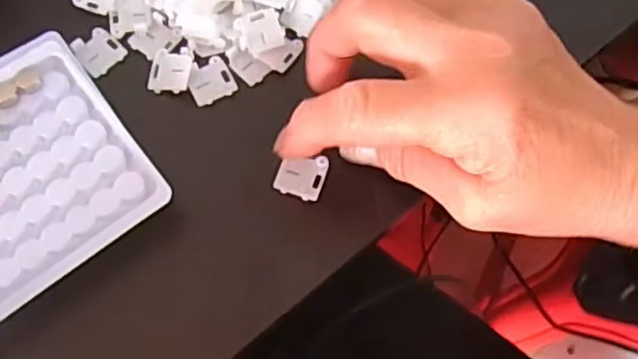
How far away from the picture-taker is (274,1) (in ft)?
1.012

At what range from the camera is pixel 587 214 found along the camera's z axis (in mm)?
230

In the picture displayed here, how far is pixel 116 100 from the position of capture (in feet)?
0.979

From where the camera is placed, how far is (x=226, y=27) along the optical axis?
30.4 cm

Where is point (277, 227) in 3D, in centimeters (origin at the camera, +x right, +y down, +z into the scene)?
(-1.8, 2.1, 27.6)

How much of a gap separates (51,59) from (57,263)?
0.093 meters

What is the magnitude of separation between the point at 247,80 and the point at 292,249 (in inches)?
3.27

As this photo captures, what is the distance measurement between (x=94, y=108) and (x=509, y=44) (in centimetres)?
17.5

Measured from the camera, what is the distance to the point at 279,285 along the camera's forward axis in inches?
10.57

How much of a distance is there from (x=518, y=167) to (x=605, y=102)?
0.169ft

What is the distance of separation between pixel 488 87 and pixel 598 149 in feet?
0.163

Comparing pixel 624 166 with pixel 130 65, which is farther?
pixel 130 65

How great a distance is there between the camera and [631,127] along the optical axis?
0.775 feet

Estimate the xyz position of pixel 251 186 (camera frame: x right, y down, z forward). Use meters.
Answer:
(-0.030, 0.003, 0.282)

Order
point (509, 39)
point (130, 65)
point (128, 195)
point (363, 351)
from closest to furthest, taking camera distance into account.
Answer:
point (509, 39), point (128, 195), point (130, 65), point (363, 351)

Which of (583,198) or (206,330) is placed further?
(206,330)

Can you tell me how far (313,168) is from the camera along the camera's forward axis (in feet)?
0.934

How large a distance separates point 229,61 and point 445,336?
0.940 feet

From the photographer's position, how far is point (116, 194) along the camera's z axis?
0.265 meters

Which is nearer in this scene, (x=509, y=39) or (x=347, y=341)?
(x=509, y=39)

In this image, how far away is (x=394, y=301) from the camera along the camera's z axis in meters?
0.494

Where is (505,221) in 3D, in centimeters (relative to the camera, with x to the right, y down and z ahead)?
(6.6, 1.5, 22.9)

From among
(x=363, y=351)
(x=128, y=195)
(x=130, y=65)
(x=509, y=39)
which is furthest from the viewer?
(x=363, y=351)
